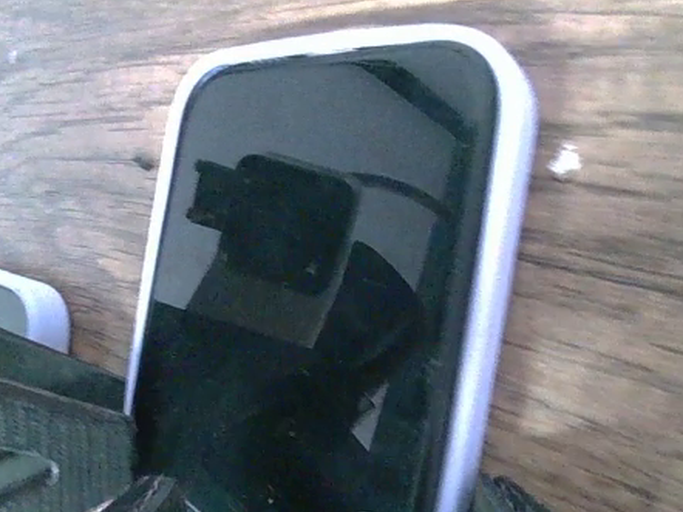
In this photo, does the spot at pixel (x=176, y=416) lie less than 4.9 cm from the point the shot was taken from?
No.
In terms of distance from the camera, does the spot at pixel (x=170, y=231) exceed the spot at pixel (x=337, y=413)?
Yes.
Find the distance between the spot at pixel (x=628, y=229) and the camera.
8.9 cm.
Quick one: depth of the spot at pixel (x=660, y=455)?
8.4 cm.
